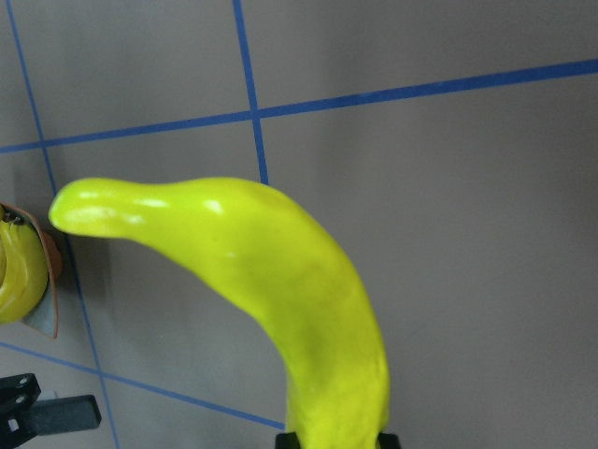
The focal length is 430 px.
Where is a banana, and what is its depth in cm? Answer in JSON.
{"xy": [248, 240], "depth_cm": 11.4}
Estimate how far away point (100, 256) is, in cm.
66.4
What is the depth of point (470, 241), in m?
0.386
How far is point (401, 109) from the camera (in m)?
0.386
